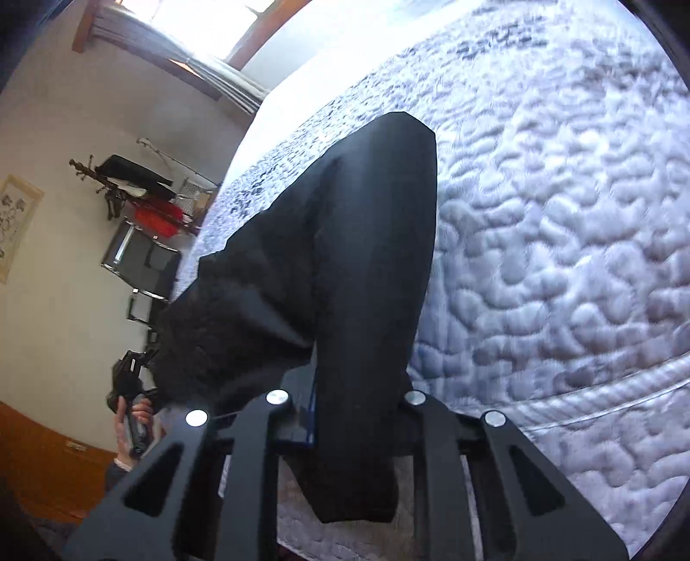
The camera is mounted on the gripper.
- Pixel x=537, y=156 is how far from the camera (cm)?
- Looks like 12.5 centimeters.
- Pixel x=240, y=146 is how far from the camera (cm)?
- Looks like 105.1 centimeters.
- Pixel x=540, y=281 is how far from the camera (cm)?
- Looks like 11.3 centimeters.
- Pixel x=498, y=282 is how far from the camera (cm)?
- Looks like 13.2 centimeters.
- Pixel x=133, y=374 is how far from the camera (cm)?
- Looks like 39.8 centimeters.
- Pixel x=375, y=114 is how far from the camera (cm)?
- Looks like 31.6 centimeters.
